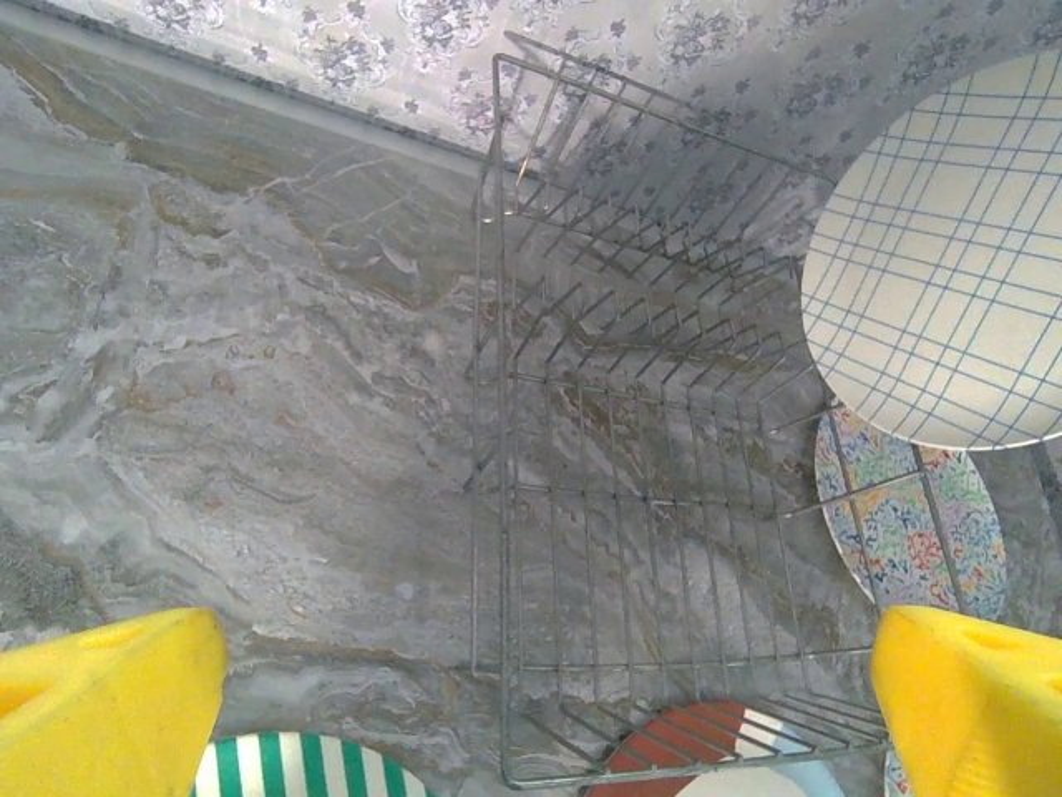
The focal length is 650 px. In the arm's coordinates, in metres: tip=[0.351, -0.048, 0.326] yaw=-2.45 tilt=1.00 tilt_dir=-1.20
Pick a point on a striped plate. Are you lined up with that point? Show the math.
Striped plate: pixel (267, 764)
Where the gripper would land if lowered straight down: (293, 710)
Gap right in the image ≈ -0.009 m
Gap up in the image ≈ -0.025 m
Image right, in the arm's axes = (cos(yaw), sin(yaw)) = (cos(-2.45), sin(-2.45)) = (-0.770, -0.638)
Image up, in the arm's axes = (-sin(yaw), cos(yaw)) = (0.638, -0.770)
Move = gap right × image right + gap up × image up = -0.009 × (-0.770, -0.638) + (-0.025) × (0.638, -0.770) = (-0.009, 0.025) m
Target = tip + move = (0.351, -0.048) + (-0.009, 0.025) = (0.342, -0.023) m
Length of the move = √((-0.009)² + 0.025²) = 0.027 m
Lined up (within 0.02 m)? 0.027 ≥ 0.02, so no
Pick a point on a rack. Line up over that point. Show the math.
Rack: pixel (657, 568)
Where the gripper would land if lowered straight down: (293, 710)
Gap right in the image ≈ 0.240 m
Gap up in the image ≈ 0.099 m
Image right, in the arm's axes = (cos(yaw), sin(yaw)) = (cos(-2.45), sin(-2.45)) = (-0.770, -0.638)
Image up, in the arm's axes = (-sin(yaw), cos(yaw)) = (0.638, -0.770)
Move = gap right × image right + gap up × image up = 0.240 × (-0.770, -0.638) + 0.099 × (0.638, -0.770) = (-0.122, -0.229) m
Target = tip + move = (0.351, -0.048) + (-0.122, -0.229) = (0.229, -0.277) m
Length of the move = √((-0.122)² + (-0.229)²) = 0.259 m
Already lined up (within 0.02 m)? 0.259 ≥ 0.02, so no
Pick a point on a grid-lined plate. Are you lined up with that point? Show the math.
Grid-lined plate: pixel (931, 289)
Where the gripper would land if lowered straight down: (293, 710)
Gap right in the image ≈ 0.341 m
Gap up in the image ≈ 0.252 m
Image right, in the arm's axes = (cos(yaw), sin(yaw)) = (cos(-2.45), sin(-2.45)) = (-0.770, -0.638)
Image up, in the arm's axes = (-sin(yaw), cos(yaw)) = (0.638, -0.770)
Move = gap right × image right + gap up × image up = 0.341 × (-0.770, -0.638) + 0.252 × (0.638, -0.770) = (-0.102, -0.412) m
Target = tip + move = (0.351, -0.048) + (-0.102, -0.412) = (0.249, -0.460) m
Length of the move = √((-0.102)² + (-0.412)²) = 0.424 m
Lined up (within 0.02 m)? 0.424 ≥ 0.02, so no
